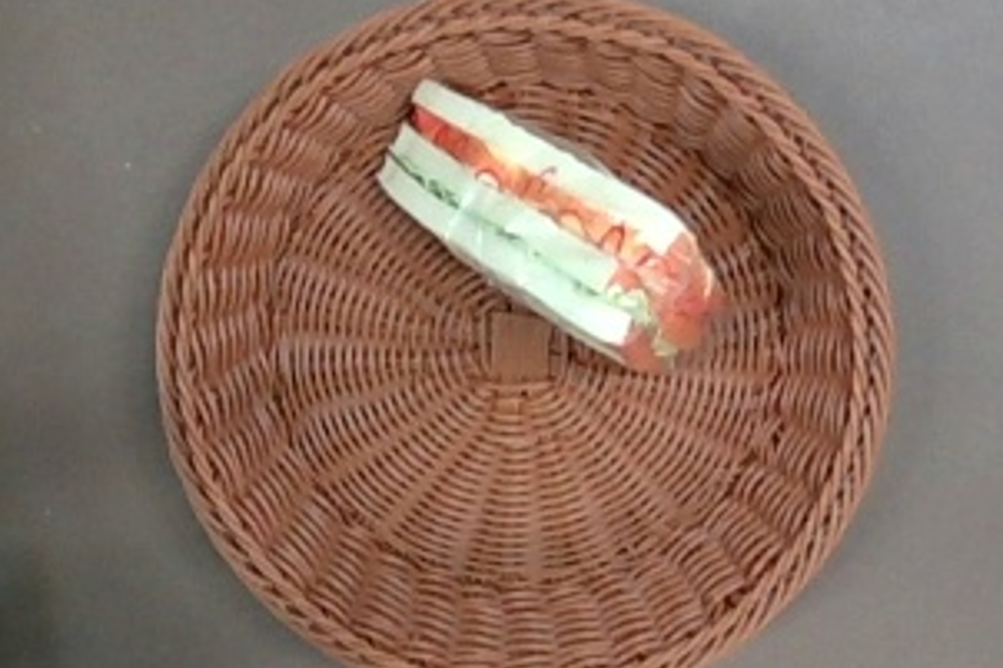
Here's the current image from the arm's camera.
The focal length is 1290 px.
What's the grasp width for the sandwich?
Around 55 millimeters.
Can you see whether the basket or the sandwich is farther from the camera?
The basket.
